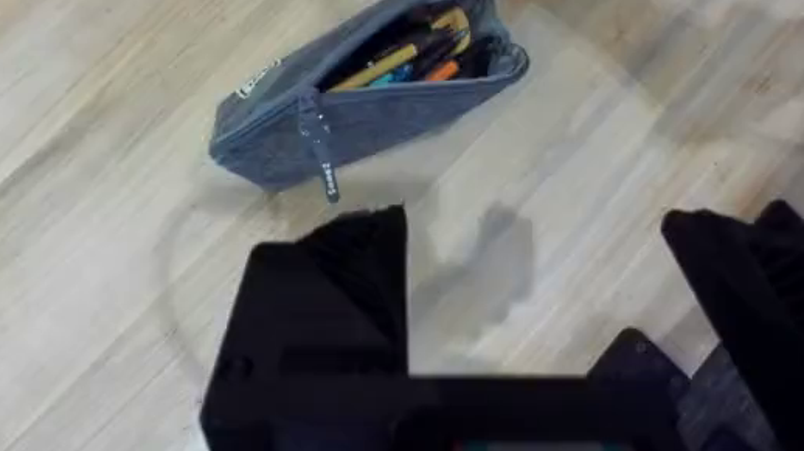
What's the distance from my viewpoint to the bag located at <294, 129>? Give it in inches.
14.4 inches

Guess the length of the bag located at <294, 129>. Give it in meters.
0.230 meters

